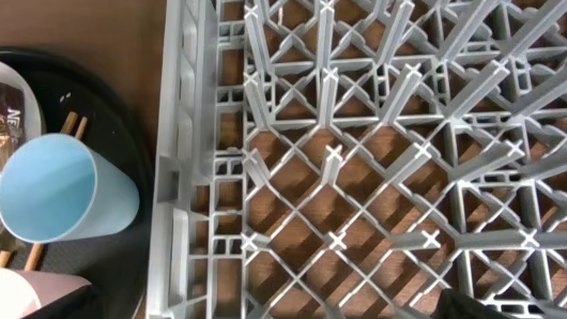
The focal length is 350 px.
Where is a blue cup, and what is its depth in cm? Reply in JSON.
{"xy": [58, 190], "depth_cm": 28.9}
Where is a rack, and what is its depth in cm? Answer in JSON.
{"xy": [378, 147], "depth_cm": 30.7}
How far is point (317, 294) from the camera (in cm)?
27.6
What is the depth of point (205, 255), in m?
0.28
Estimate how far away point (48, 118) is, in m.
0.35
